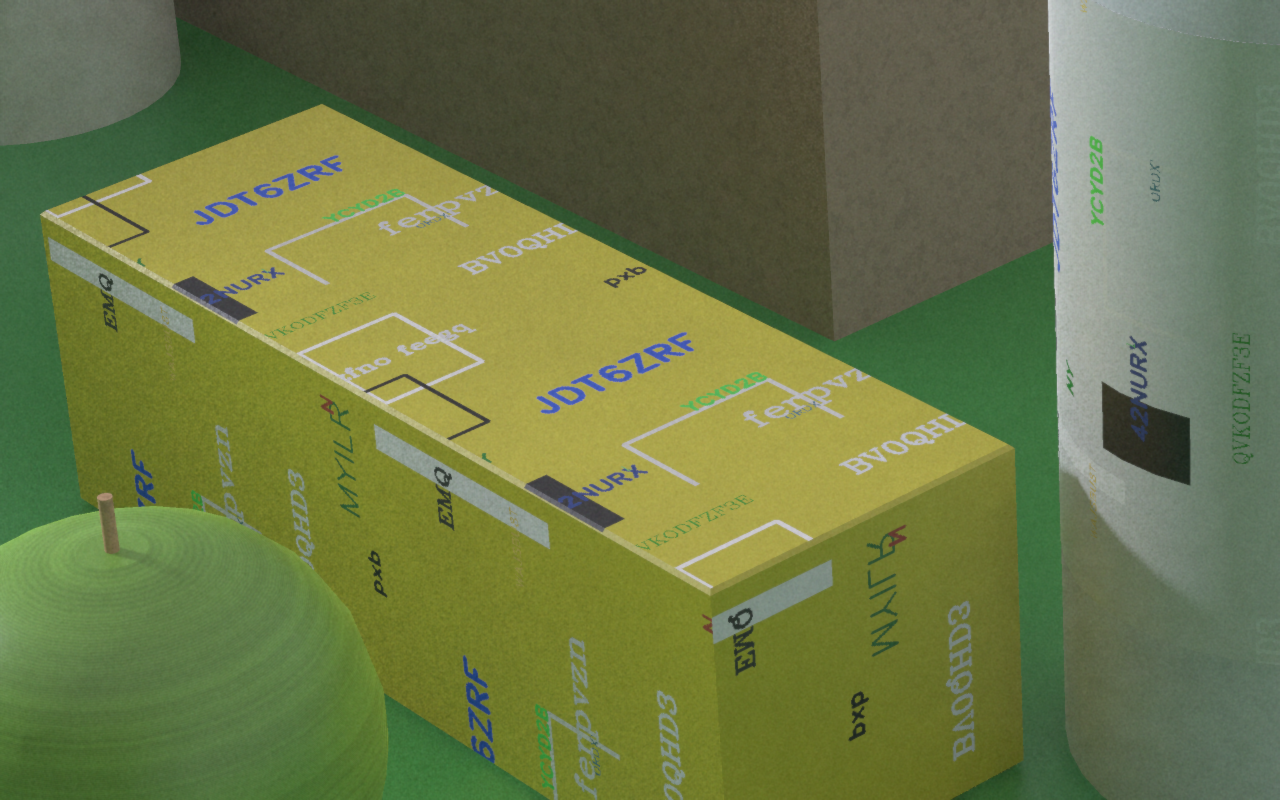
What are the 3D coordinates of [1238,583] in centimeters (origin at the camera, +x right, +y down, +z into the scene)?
(10.1, 3.1, 75.2)

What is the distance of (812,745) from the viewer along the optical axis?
0.769 meters

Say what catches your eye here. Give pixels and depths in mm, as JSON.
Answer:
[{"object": "box", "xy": [548, 476], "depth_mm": 776}]

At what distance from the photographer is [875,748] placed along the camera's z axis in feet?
2.558

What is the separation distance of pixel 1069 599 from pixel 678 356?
0.276 feet

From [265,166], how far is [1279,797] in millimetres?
251

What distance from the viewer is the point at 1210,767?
772mm

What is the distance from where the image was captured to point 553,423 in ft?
2.602

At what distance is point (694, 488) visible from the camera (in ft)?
2.525

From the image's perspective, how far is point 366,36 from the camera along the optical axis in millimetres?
1062

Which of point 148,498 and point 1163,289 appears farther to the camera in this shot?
point 148,498

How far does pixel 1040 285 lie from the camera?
0.971 meters

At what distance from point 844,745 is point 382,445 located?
4.05 inches

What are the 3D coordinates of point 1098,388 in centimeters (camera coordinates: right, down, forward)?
(7.8, -0.2, 75.6)

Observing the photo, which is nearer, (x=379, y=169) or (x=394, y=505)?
(x=394, y=505)

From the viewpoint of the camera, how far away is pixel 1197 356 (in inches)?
28.92

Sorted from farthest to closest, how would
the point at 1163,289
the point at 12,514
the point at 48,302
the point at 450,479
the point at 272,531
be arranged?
the point at 48,302 → the point at 12,514 → the point at 272,531 → the point at 450,479 → the point at 1163,289

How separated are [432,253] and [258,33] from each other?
26.0 cm
